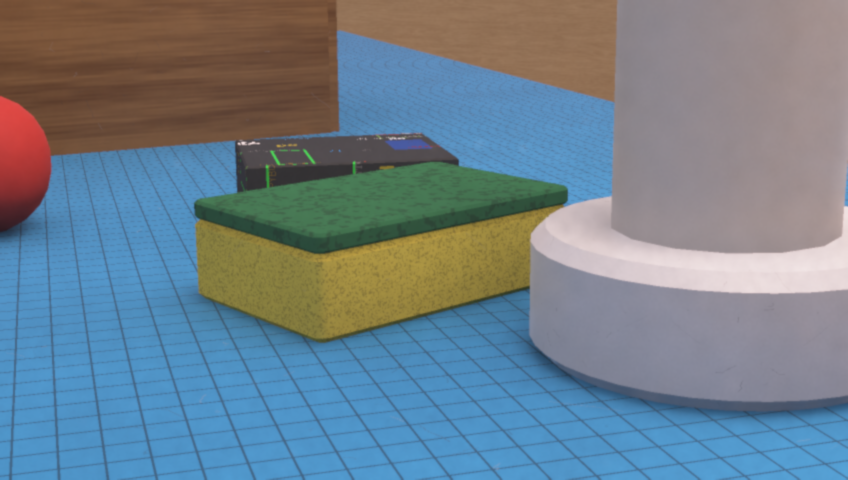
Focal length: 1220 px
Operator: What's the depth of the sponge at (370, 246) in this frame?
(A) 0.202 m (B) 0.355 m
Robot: B
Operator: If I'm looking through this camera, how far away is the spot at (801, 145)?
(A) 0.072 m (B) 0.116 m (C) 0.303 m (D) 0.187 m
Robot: C
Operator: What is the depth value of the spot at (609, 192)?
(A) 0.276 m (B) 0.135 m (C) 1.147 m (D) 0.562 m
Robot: D
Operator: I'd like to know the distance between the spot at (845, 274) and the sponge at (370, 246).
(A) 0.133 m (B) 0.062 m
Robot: A
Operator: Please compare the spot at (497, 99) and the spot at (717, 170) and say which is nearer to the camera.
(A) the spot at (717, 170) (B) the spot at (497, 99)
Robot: A
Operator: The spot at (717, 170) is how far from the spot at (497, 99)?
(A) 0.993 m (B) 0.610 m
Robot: B
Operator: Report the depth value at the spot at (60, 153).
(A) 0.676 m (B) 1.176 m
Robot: A
